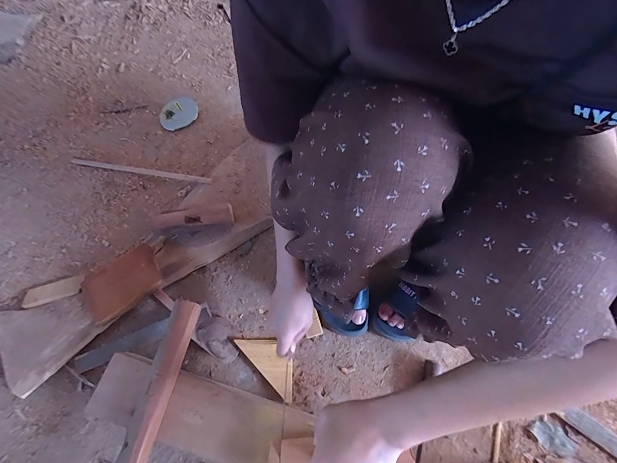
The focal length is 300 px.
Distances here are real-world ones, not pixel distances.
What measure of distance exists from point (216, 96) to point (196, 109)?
0.237 feet

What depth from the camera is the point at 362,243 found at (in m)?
0.193

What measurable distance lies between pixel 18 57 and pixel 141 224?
2.613ft

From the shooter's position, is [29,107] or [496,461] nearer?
[496,461]

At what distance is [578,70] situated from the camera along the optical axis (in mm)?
182

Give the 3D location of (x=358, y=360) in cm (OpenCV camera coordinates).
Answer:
(9.8, 25.4, 58.1)

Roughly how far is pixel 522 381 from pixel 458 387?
0.049 metres

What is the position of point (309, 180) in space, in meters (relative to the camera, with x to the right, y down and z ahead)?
(0.001, -0.035, 0.202)

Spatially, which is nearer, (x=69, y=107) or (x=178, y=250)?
(x=178, y=250)

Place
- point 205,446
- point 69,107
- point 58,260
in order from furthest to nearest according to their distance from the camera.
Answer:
point 69,107
point 58,260
point 205,446

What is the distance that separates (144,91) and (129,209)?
40.4 centimetres

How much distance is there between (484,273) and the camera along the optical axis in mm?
177

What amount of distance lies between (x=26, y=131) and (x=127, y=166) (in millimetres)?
331

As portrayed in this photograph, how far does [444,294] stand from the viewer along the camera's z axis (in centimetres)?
21.0

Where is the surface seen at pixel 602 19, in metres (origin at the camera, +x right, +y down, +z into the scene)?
(0.154, -0.111, 0.155)

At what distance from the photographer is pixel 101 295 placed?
1.864 feet

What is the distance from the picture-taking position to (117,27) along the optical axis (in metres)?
1.033

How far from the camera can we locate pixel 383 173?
0.169 m

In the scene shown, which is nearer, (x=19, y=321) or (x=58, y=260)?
(x=19, y=321)

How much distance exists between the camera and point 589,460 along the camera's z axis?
0.502m

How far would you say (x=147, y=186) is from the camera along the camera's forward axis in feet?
2.436

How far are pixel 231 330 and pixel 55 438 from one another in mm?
359

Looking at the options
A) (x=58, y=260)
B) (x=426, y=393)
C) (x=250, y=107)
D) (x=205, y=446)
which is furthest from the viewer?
(x=58, y=260)
